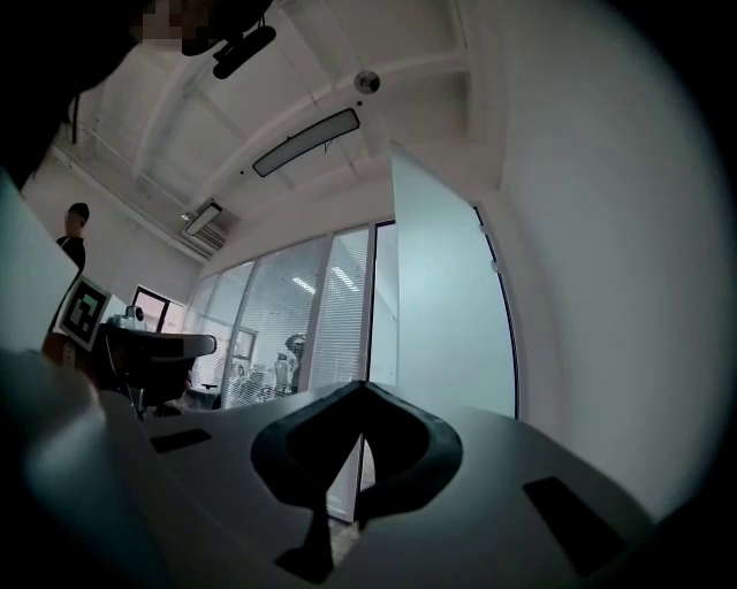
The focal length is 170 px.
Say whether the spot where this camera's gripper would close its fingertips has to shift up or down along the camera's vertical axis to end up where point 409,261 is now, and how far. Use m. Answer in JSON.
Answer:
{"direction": "up", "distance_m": 0.145}

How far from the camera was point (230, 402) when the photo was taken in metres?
1.372

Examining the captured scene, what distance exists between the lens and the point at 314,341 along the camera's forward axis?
125.7cm

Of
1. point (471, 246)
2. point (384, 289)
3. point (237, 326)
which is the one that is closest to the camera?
point (471, 246)

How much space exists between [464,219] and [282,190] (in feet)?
9.279

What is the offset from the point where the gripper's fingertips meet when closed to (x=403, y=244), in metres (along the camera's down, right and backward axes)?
(-0.197, 0.111, -0.373)

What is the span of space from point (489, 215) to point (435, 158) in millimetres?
1056

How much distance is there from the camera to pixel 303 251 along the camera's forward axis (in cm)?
172.6

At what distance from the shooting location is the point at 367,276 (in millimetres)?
1307

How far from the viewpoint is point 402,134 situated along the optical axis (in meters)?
1.717

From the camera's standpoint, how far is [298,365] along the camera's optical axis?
123.1 cm

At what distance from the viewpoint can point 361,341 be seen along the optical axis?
3.702ft

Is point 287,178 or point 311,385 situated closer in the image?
point 311,385

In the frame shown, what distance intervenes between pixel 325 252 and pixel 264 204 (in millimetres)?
2248

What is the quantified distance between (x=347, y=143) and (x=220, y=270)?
2.879m

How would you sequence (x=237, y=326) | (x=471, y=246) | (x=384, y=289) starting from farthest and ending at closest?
(x=237, y=326) > (x=384, y=289) > (x=471, y=246)

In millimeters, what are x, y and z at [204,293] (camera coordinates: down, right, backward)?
(-17, -3002, -2519)

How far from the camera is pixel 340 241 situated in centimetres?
158.1

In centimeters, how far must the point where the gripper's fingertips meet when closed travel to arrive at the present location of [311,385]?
125.7

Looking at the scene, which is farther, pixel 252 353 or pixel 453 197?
pixel 252 353

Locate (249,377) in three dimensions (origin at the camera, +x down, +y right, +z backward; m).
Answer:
(0.797, -1.127, -1.387)

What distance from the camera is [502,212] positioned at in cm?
105.9

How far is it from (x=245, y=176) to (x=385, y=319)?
3.145 meters

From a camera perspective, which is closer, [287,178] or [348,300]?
[348,300]

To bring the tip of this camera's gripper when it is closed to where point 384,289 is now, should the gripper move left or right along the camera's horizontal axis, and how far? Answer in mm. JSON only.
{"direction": "right", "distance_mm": 127}

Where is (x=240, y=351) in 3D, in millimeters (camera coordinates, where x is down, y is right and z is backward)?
(602, -1348, -1561)

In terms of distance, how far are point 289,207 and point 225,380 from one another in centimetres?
242.2
